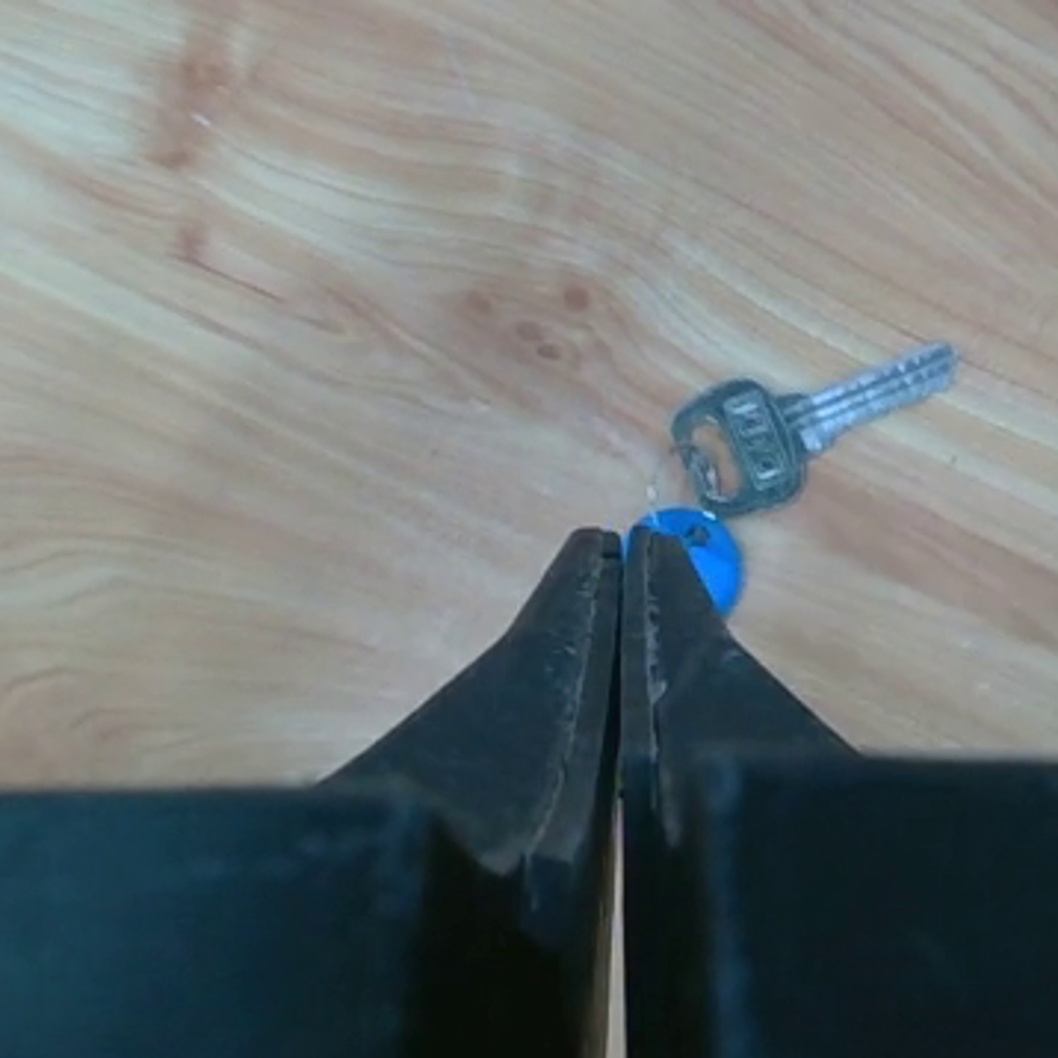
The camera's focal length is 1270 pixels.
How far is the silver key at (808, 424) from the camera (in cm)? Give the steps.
Real span ≈ 5.0 cm
Edge pixels: (687, 465), (953, 376)
Apparent span = √((953 - 687)² + (465 - 376)²) = 280 px
Distance from the camera = focal length · real span / apparent span = 1270 · 5.0 / 280 = 22.7 cm
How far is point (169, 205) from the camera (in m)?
0.253
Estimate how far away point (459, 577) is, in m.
0.230
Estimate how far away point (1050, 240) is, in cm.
23.0
